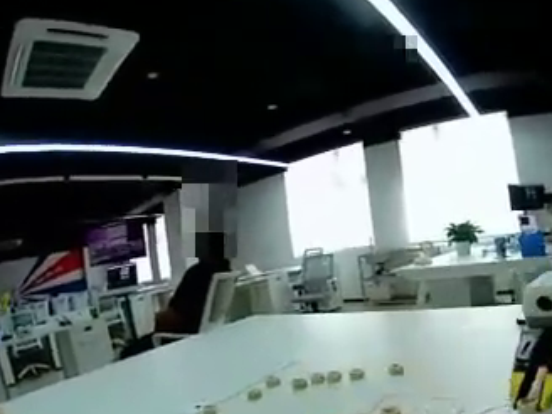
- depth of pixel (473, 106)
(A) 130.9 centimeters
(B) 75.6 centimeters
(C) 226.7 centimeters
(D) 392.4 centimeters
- (D)
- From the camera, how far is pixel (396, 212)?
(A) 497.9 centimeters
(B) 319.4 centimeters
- (A)
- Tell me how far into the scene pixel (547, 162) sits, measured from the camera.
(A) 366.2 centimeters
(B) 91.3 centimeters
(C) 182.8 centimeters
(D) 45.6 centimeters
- (A)
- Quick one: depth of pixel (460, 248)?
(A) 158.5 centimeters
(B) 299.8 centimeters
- (B)
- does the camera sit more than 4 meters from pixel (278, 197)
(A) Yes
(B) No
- (A)
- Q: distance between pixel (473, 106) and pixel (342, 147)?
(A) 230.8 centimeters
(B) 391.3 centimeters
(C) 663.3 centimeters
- (A)
